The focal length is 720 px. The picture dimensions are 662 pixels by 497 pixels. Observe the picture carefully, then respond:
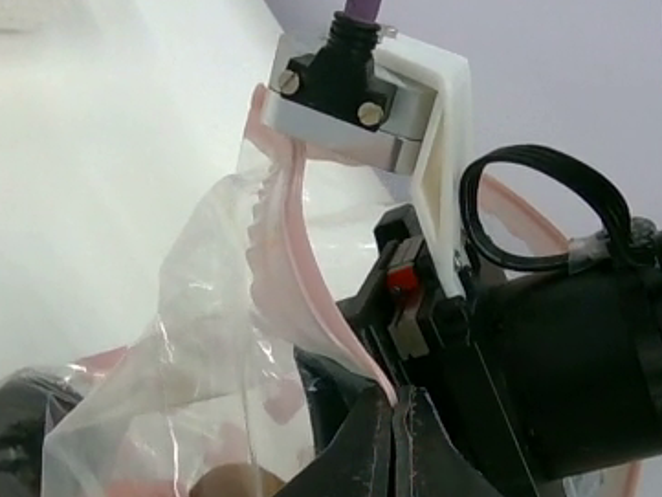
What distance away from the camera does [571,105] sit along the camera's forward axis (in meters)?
0.633

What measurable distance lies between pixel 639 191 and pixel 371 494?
58.8cm

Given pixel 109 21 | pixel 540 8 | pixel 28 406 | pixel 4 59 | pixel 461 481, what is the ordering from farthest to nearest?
pixel 540 8 → pixel 109 21 → pixel 4 59 → pixel 28 406 → pixel 461 481

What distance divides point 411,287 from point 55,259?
0.311m

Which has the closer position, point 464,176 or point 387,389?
point 387,389

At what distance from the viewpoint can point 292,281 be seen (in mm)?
157

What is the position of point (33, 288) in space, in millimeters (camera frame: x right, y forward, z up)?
(-162, 404, -23)

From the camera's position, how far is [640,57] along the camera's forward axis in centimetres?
59.2

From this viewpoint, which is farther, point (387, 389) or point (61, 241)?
point (61, 241)

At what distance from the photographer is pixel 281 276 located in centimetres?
16.1

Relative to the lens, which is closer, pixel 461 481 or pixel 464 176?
pixel 461 481

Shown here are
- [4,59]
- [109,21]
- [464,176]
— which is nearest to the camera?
[464,176]

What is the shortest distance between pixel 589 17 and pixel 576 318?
52.2 centimetres

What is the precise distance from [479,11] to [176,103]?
0.958ft

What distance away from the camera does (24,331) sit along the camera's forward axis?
38.5cm

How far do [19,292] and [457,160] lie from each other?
31.0cm

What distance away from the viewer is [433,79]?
0.156m

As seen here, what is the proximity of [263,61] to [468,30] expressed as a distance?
194 millimetres

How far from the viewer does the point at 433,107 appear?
0.158m

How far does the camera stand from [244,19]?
711mm

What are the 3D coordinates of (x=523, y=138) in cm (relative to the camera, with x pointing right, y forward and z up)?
(17.9, 66.3, 10.2)

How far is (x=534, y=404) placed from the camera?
0.540ft

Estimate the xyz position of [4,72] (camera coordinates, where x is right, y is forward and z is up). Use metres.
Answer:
(-0.205, 0.479, 0.110)
